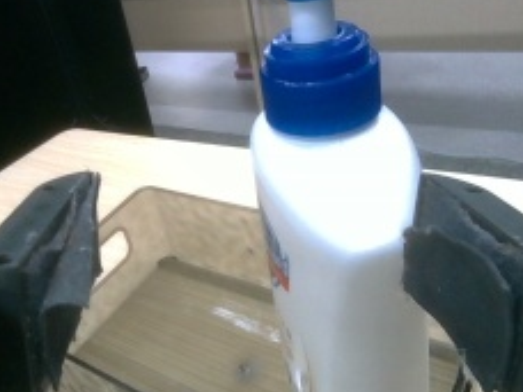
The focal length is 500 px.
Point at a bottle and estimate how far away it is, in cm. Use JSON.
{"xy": [336, 154], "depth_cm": 14.4}
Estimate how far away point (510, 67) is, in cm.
191.6
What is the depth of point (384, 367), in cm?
15.6
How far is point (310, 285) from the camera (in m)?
0.152
